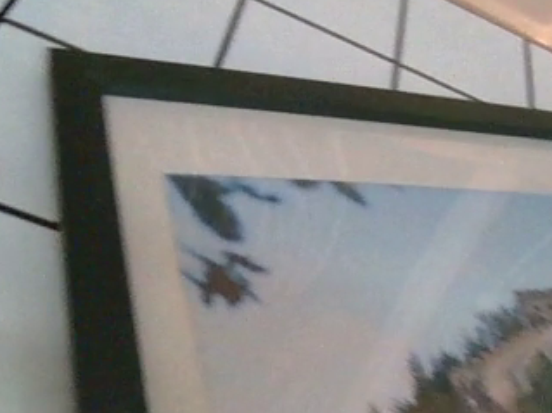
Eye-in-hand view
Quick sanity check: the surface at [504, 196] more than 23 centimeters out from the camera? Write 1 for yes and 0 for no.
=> 1
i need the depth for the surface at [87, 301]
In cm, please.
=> 25.5 centimeters.
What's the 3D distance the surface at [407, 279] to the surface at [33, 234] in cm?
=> 16.5 centimeters.
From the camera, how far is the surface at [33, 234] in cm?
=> 26.8 centimeters.
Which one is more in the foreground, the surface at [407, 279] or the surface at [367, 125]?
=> The surface at [407, 279].
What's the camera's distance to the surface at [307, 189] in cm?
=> 33.4 centimeters.
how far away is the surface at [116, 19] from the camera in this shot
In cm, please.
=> 36.0 centimeters.
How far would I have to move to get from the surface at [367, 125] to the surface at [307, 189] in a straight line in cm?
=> 6.8 centimeters.
